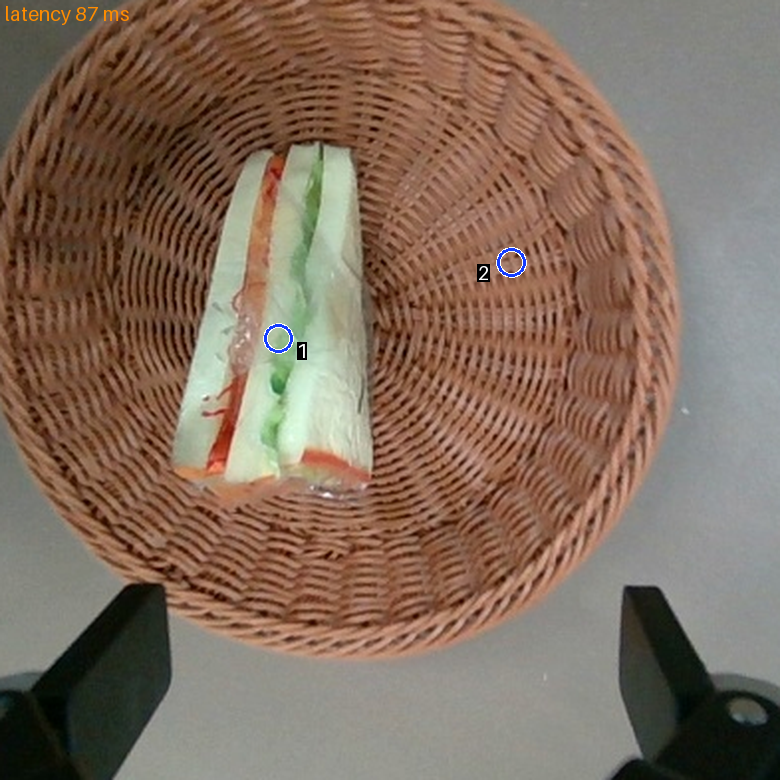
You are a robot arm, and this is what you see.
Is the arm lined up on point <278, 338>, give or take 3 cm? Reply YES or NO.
NO
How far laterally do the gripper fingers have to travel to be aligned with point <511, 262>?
Should be 3.7 cm to the right.
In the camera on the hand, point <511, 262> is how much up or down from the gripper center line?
About 6.0 cm up.
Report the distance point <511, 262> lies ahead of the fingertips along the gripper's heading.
18.8 cm more.
